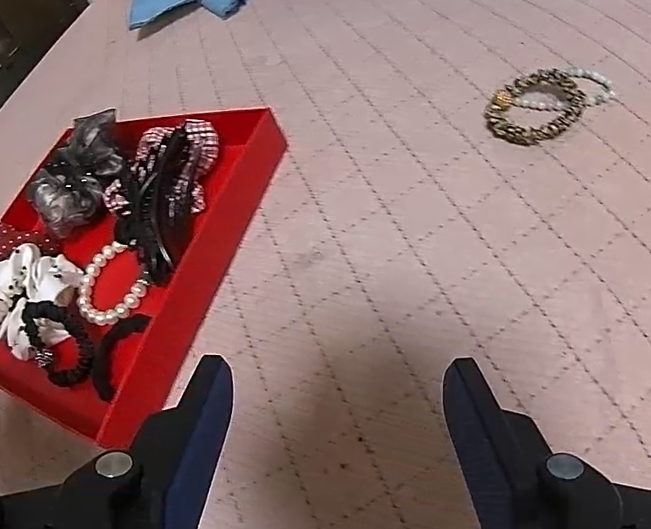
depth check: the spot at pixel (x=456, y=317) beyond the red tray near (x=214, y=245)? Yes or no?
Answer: no
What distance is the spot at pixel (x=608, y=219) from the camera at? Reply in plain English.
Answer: From the viewpoint of this photo, the spot at pixel (x=608, y=219) is 9.1 inches away.
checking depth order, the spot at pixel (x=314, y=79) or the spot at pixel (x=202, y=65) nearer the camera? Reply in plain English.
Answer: Of the spot at pixel (x=314, y=79) and the spot at pixel (x=202, y=65), the one in front from the camera's view is the spot at pixel (x=314, y=79).
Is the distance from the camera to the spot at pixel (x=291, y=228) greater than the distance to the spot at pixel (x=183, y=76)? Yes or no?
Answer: no
